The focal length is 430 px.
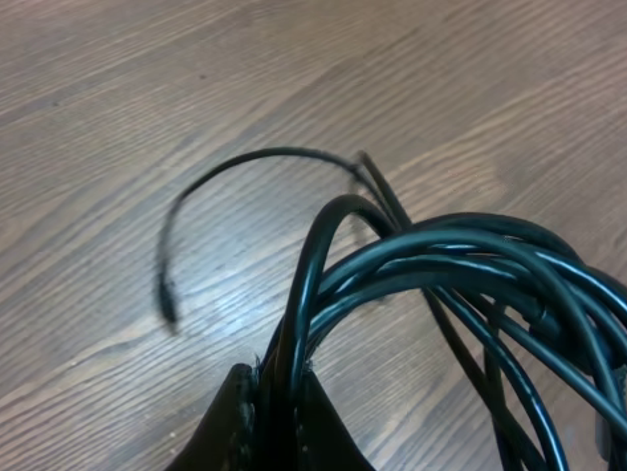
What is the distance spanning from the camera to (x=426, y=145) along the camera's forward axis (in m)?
0.416

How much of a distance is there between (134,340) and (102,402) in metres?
0.047

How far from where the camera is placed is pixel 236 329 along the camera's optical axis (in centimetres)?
32.8

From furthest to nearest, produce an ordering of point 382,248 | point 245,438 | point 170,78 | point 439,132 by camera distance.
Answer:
point 439,132, point 170,78, point 382,248, point 245,438

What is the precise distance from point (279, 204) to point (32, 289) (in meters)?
0.202

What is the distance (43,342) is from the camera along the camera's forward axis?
0.972 ft

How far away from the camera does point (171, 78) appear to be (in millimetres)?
383

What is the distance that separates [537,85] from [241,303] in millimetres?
381

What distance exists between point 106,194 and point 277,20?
0.241m

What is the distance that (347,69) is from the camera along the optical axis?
425 millimetres

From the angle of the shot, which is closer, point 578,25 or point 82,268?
point 82,268

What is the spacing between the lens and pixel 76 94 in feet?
1.180

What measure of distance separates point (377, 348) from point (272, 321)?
0.086 metres

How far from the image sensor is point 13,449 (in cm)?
27.3

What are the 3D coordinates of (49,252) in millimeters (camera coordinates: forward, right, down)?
(316, -204, 13)

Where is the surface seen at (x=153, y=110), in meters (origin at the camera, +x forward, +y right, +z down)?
(0.370, -0.142, -0.110)

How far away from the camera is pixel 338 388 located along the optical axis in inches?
13.01

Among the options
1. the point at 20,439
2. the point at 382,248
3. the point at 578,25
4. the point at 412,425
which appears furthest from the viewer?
the point at 578,25

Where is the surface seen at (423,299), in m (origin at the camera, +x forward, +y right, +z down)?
(0.367, 0.091, 0.053)

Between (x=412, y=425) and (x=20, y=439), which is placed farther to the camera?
(x=412, y=425)

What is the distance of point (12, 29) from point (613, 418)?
48.7cm

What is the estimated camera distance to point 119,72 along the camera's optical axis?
375 millimetres

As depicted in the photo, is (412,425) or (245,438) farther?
(412,425)
